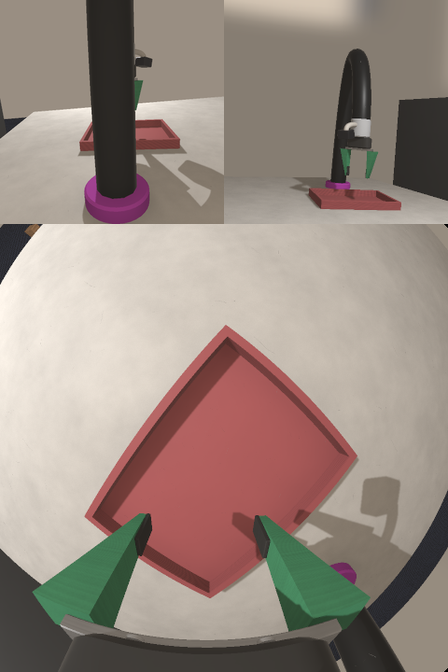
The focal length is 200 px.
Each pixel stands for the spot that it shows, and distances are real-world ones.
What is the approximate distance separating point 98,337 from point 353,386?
27.0cm

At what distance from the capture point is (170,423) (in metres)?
0.176

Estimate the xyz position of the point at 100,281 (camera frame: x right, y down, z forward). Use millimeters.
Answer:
(-131, -187, 142)

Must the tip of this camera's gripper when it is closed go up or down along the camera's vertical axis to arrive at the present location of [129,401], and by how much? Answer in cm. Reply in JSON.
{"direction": "up", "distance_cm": 8.9}

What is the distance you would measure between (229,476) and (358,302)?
0.259m

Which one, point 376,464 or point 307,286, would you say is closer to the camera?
point 307,286

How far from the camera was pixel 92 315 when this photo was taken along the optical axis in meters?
0.150

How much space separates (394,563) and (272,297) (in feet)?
1.542

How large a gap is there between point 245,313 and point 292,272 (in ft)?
0.278

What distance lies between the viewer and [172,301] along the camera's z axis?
6.15 inches

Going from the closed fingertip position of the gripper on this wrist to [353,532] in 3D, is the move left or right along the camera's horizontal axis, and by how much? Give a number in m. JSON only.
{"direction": "right", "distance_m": 0.188}

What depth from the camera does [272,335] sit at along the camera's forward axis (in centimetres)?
17.0

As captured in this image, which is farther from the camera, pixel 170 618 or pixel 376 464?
pixel 170 618

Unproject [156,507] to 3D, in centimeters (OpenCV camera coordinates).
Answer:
(-6.7, 6.1, 19.0)

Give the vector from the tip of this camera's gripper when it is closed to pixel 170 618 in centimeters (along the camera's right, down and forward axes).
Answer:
(-6.2, 22.4, 11.6)

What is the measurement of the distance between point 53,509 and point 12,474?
0.298 ft

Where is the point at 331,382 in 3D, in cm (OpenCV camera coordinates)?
(11.1, -6.6, 18.2)

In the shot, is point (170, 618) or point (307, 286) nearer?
point (307, 286)

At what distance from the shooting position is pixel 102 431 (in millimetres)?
175

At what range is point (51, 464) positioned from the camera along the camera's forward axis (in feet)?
0.577

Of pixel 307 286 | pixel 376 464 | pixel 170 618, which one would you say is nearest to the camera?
pixel 307 286

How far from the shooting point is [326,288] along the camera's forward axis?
6.36 inches

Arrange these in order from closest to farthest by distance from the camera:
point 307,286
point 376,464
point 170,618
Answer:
1. point 307,286
2. point 376,464
3. point 170,618

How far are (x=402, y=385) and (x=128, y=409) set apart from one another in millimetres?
330

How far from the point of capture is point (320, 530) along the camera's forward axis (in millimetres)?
214

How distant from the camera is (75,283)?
0.137 meters

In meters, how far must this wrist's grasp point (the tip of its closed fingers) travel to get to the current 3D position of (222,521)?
0.088
